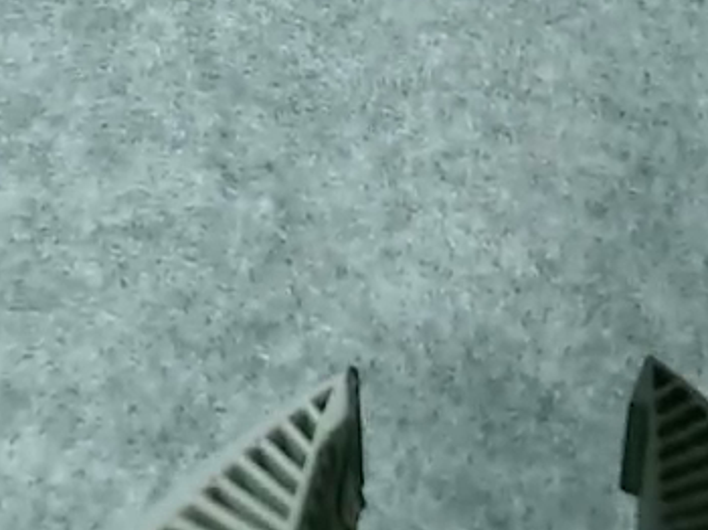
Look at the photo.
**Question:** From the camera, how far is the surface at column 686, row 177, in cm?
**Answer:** ~18.0 centimeters

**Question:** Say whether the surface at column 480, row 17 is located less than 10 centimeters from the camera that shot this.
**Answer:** no

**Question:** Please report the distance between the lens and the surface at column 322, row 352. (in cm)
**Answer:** ~16.7 centimeters

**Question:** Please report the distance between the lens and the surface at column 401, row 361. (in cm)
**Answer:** ~16.7 centimeters

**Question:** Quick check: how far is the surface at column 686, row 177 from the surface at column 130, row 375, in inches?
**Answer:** ~4.4 inches

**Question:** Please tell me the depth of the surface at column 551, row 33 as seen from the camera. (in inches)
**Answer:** ~7.4 inches

